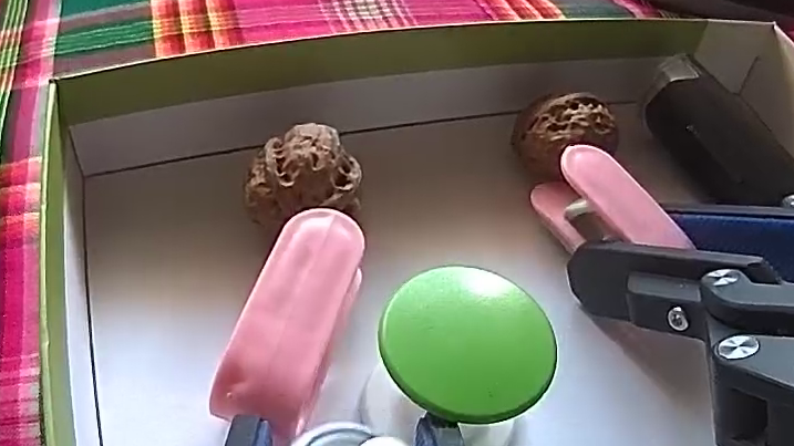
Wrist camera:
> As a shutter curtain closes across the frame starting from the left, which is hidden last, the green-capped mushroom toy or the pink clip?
the green-capped mushroom toy
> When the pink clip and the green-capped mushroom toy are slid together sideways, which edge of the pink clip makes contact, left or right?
right
